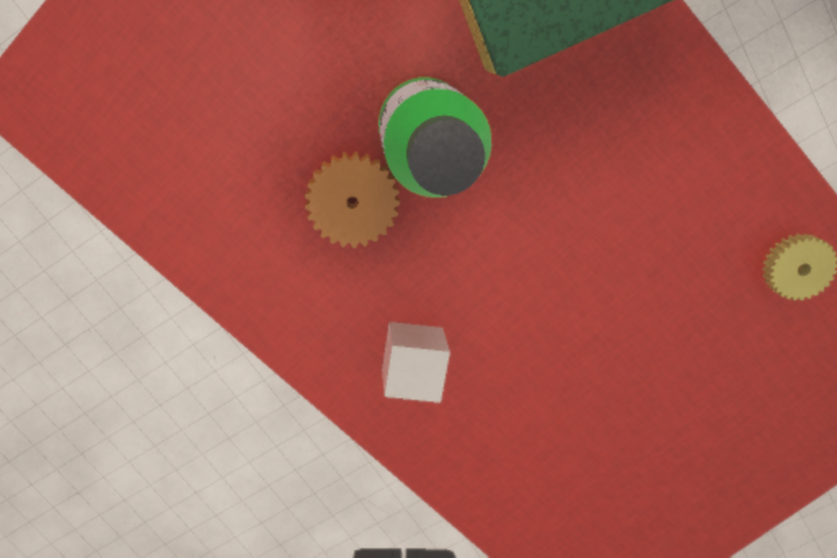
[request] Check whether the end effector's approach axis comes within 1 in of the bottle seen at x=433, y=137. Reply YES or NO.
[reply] NO
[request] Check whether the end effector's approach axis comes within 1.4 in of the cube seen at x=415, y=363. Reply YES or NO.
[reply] NO
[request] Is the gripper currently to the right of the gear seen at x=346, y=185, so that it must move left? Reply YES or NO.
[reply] YES
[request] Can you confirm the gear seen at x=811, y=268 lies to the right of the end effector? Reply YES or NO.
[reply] YES
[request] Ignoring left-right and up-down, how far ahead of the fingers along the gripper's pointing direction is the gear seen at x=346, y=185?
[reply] Something like 256 mm.
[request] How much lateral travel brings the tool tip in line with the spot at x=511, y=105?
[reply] 73 mm right, roughly.
